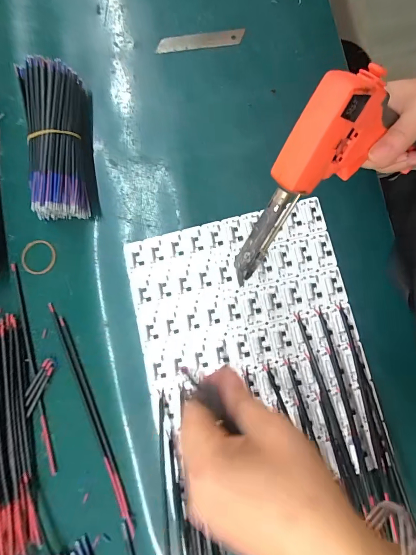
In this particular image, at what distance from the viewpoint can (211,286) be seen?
0.335 m

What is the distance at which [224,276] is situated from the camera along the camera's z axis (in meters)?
0.333

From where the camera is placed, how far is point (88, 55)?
0.331 metres

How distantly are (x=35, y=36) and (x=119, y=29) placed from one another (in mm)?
91

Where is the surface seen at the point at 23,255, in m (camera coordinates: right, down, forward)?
(-0.178, -0.027, 0.358)

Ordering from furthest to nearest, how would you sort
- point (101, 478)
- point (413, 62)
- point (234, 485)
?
point (413, 62) → point (101, 478) → point (234, 485)

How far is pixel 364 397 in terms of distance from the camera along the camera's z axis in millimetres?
320

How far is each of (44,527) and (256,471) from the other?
25.6 cm

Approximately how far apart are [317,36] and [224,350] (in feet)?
1.099

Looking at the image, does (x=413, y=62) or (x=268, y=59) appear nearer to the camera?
(x=268, y=59)

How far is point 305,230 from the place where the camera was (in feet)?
1.058

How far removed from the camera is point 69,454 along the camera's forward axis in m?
0.358

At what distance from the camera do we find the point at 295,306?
32.6 cm

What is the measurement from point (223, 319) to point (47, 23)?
0.363 meters

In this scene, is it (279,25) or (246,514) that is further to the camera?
(279,25)

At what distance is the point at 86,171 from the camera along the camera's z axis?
333 millimetres

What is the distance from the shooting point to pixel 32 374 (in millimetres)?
359

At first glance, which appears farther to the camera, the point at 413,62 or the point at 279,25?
the point at 413,62

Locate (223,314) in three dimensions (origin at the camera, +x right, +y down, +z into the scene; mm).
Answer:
(17, 31, 334)

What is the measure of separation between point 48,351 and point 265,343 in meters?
0.203

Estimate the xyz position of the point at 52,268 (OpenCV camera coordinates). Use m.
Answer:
(-0.149, -0.014, 0.358)

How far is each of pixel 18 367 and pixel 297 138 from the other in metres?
0.322

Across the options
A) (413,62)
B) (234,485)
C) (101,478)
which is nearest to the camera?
(234,485)
